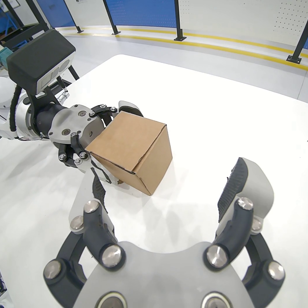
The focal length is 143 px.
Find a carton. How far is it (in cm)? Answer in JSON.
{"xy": [134, 149], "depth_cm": 17.4}
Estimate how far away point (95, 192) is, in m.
0.098
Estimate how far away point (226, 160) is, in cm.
24.0
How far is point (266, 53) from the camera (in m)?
1.475
